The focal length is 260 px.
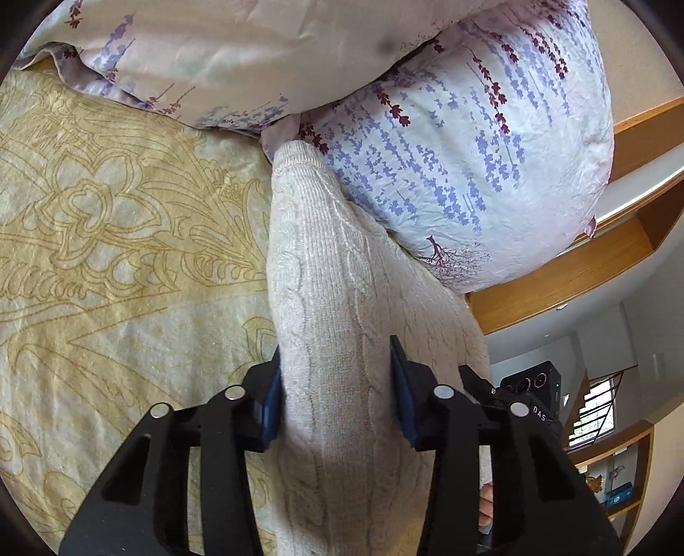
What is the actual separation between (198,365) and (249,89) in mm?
135

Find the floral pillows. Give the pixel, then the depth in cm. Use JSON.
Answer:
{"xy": [469, 163], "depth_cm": 18.0}

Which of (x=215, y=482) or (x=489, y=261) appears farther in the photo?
(x=489, y=261)

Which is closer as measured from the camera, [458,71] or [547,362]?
[458,71]

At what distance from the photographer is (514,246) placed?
253 millimetres

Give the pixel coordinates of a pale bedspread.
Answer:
[107,235]

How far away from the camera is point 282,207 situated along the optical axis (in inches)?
4.83

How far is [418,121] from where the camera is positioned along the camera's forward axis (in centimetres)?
16.3

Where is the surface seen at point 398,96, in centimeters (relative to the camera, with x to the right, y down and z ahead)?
(4.3, -13.2, 15.5)

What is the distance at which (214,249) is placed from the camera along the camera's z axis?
0.114m

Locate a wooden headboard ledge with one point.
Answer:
(576, 273)

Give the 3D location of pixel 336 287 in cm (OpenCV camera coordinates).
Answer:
(-0.1, 0.3, 10.3)

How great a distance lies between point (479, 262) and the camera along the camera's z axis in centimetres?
28.4

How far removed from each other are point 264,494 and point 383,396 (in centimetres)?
6.7

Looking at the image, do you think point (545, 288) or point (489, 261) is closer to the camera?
point (489, 261)

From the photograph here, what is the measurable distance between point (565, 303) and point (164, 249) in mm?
1717

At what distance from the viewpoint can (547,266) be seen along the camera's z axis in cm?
117.6

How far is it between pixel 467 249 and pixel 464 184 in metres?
0.087

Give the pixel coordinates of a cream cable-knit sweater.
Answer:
(324, 299)

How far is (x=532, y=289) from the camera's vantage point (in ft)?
3.967

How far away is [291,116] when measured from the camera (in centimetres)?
16.3
